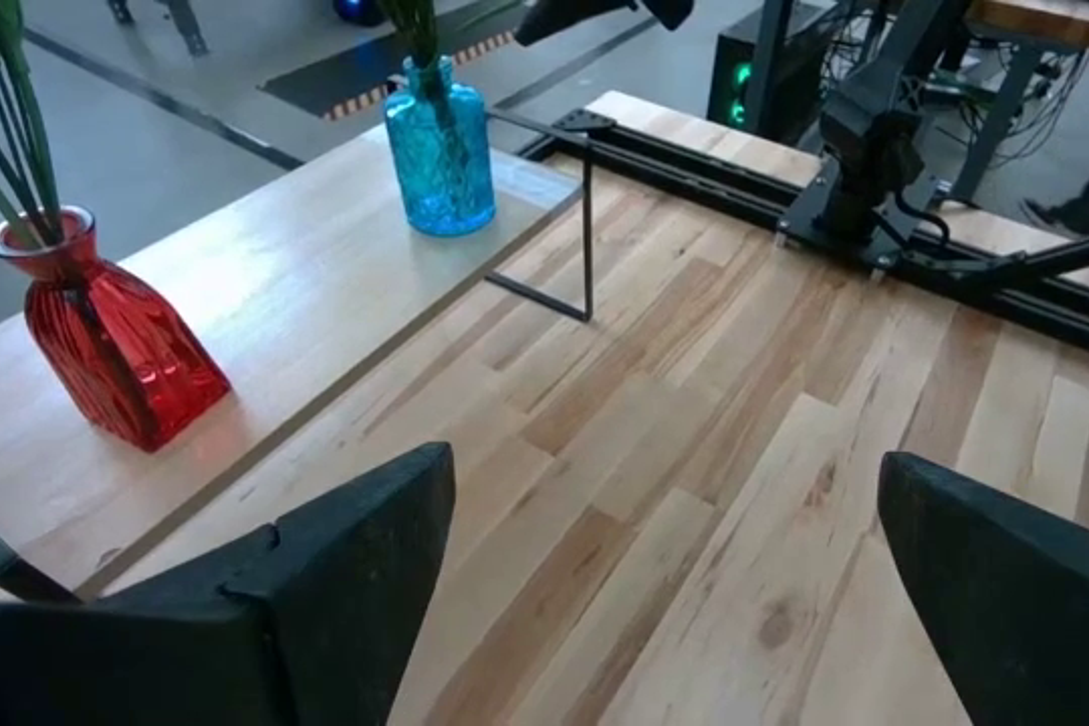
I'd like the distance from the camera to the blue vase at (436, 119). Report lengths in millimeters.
It's 408 mm away.
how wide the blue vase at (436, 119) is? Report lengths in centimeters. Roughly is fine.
I'd estimate 6 cm.
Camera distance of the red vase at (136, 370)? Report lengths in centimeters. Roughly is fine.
It's roughly 31 cm from the lens.
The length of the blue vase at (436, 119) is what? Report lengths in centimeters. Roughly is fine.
I'd guess 11 cm.
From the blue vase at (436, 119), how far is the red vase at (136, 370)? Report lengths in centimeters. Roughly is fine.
Looks like 22 cm.
